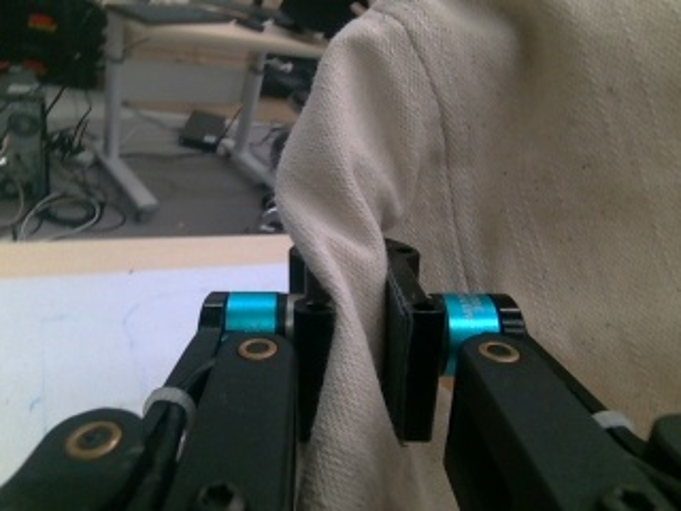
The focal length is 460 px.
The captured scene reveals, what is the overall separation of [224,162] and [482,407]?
221.7cm

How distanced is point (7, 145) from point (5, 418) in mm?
1450

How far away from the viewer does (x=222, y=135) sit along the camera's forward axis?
229.2 cm

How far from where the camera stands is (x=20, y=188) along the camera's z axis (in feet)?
4.600

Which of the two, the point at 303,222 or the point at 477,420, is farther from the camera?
the point at 303,222

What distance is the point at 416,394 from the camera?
82mm

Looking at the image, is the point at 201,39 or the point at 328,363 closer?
the point at 328,363

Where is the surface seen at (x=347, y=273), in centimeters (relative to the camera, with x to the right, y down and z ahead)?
(0.1, 0.4, 9.1)

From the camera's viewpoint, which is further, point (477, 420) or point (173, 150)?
point (173, 150)

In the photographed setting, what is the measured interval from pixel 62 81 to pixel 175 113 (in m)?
0.597

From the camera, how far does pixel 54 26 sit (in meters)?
2.200

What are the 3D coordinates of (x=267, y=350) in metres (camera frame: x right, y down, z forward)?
(-0.012, 0.015, 0.073)

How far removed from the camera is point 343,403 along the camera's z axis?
0.080 m

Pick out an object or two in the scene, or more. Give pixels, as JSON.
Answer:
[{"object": "fabric", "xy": [533, 182]}]

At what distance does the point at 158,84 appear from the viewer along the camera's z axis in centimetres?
171.4

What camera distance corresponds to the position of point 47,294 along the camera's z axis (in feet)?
1.028

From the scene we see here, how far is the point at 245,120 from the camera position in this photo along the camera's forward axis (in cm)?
205.3

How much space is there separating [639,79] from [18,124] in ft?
5.369
